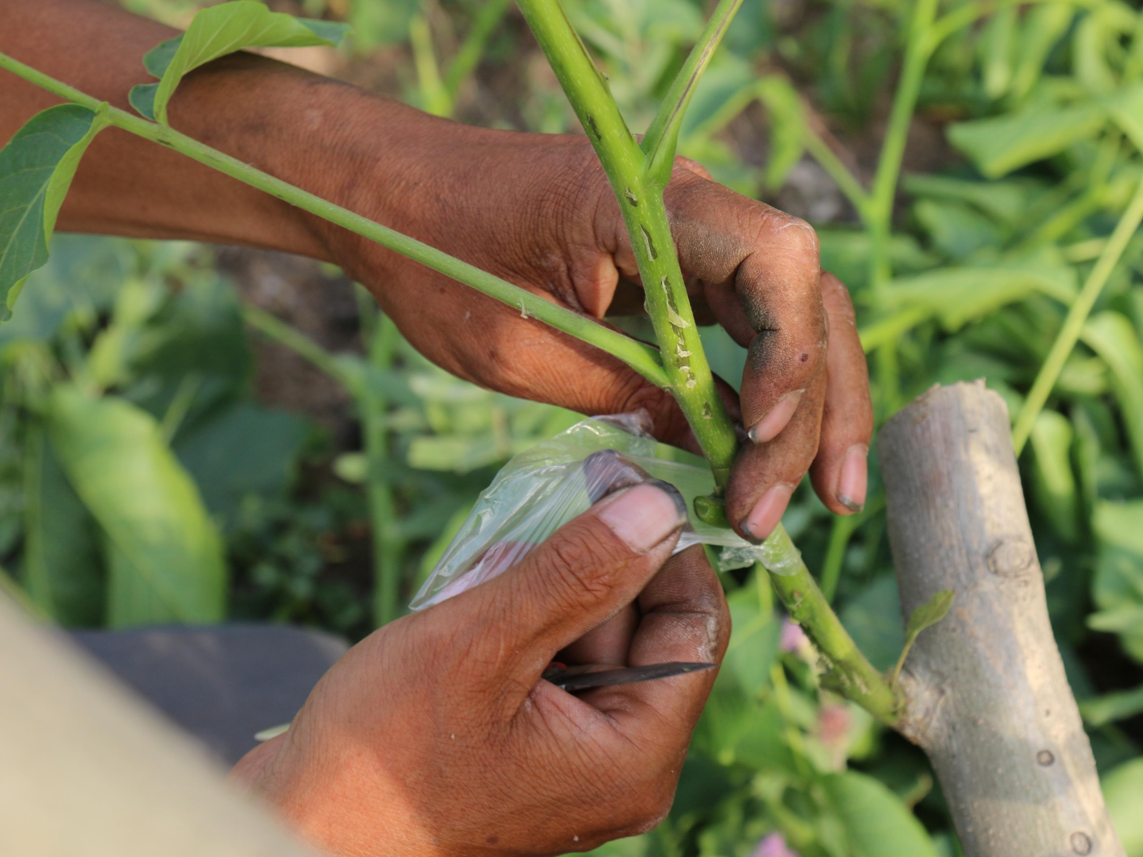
Between the green leaf at (140, 513) and the green plant stem at (1133, 226), the one that lies farther from the camera is the green leaf.
Behind the spot at pixel (1001, 725), at a greater camera distance, sits the spot at pixel (69, 420), by 0.29 metres.
The depth of the clear plastic wrap at (567, 496) is 0.31 metres.
Measured in 3D, the distance from the clear plastic wrap at (567, 496) to the green leaf at (140, 513) is 0.37 metres.
From where the picture was taken, the spot at pixel (288, 597) is about 0.67 metres away.
In this image, the depth of the spot at pixel (646, 773) is roughly 0.31 metres.
Between the spot at pixel (646, 773) and the green plant stem at (1133, 226), the distance is 0.31 metres.
